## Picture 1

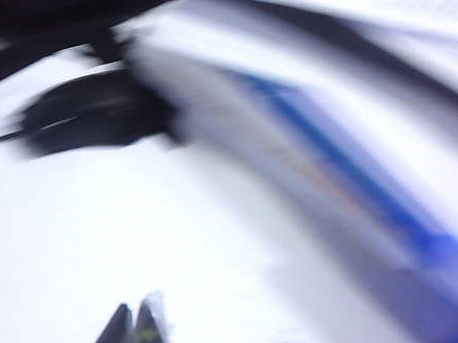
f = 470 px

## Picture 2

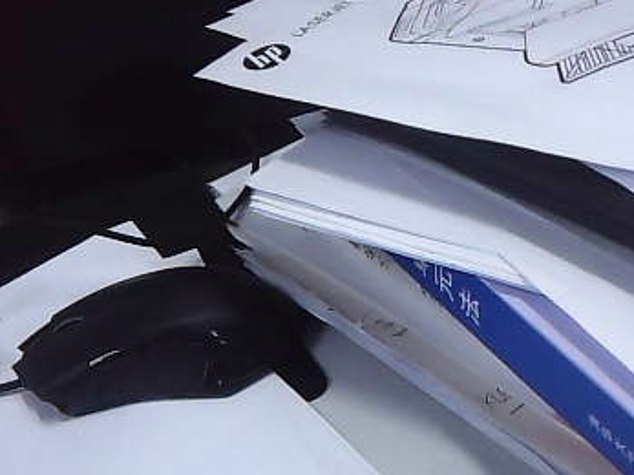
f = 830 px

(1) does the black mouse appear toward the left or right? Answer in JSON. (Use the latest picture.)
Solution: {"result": "left"}
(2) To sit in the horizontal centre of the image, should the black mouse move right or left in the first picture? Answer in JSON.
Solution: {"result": "right"}
